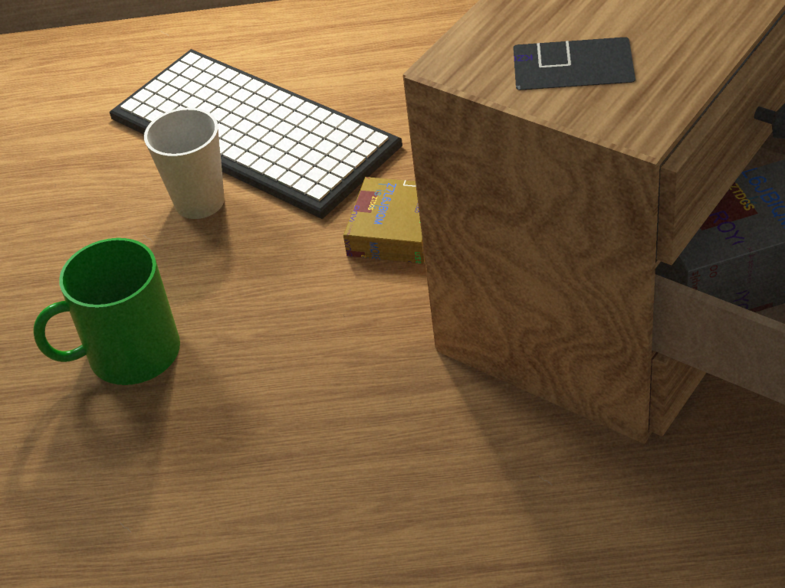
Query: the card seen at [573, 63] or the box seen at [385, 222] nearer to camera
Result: card
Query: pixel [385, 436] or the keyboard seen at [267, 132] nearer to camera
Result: pixel [385, 436]
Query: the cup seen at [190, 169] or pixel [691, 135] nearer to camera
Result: pixel [691, 135]
